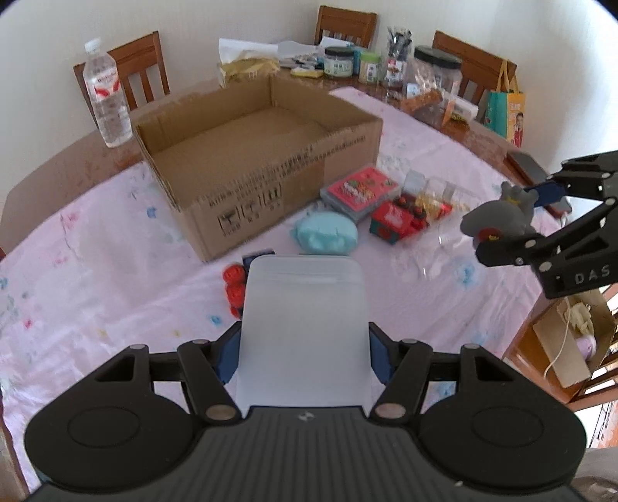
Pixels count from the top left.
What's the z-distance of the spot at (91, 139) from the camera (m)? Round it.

approx. 0.46 metres

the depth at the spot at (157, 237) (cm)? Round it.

approx. 29 centimetres

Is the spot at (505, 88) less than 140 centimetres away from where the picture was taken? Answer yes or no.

yes

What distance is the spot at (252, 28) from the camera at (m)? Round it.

approx. 1.09 metres

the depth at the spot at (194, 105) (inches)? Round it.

approx. 15 inches

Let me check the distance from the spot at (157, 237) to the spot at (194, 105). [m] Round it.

approx. 0.23 metres

